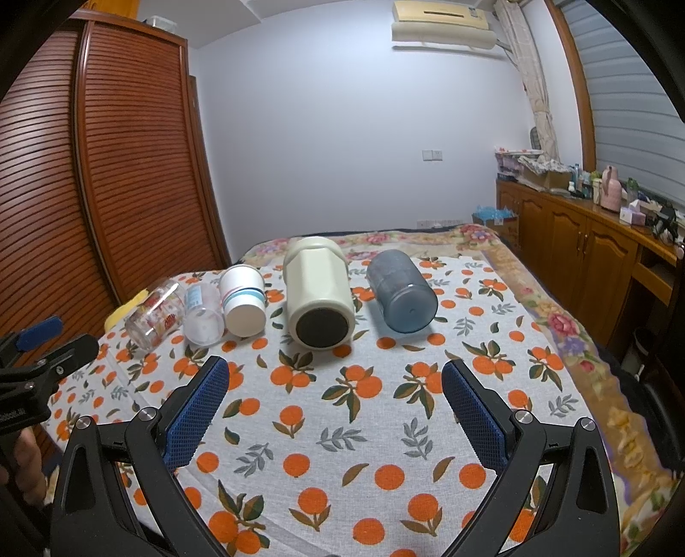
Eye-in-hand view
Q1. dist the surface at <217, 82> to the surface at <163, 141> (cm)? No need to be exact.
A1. roughly 144 cm

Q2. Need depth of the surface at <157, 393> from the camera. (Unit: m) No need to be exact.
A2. roughly 0.23 m

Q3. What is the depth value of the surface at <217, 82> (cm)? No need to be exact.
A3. roughly 169 cm

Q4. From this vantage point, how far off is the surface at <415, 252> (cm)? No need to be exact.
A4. roughly 118 cm

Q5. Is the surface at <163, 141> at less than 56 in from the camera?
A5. yes

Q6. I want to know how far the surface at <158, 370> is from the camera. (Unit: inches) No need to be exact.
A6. roughly 11 in

